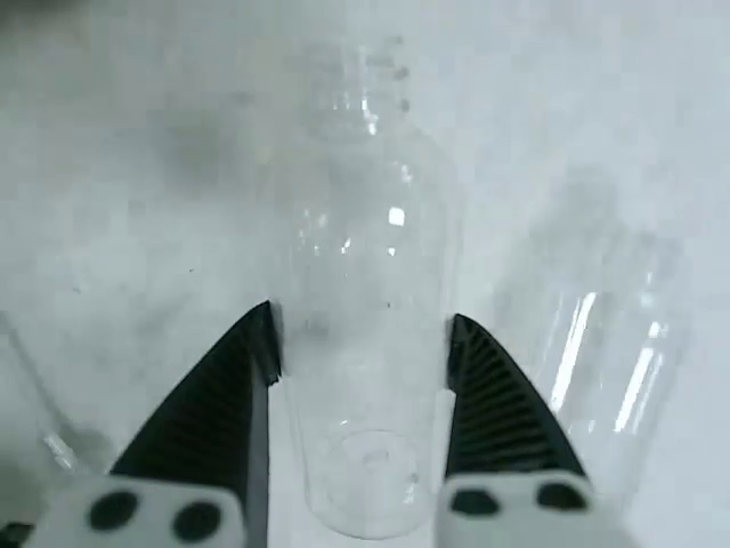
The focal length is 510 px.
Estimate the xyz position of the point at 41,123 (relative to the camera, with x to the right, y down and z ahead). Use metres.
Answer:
(-0.096, -0.043, 0.149)

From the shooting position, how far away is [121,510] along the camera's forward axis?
0.233ft

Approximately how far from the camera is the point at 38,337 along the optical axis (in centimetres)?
16.8

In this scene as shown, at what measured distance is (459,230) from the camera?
16.7 centimetres

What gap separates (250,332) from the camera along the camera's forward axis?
0.411 feet

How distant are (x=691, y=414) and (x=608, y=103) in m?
0.120

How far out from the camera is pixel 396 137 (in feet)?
0.518

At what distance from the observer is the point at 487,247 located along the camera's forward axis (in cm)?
17.0

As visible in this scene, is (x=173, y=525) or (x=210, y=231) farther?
(x=210, y=231)

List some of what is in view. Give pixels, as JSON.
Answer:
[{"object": "uncapped bottle", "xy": [365, 287]}]

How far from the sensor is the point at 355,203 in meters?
0.155

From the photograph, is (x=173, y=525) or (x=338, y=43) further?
(x=338, y=43)

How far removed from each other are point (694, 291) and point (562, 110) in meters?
0.080

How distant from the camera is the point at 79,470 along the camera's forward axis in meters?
0.186

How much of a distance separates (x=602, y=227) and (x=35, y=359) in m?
0.193

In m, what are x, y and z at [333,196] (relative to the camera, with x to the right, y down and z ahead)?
(-0.012, -0.023, 0.155)
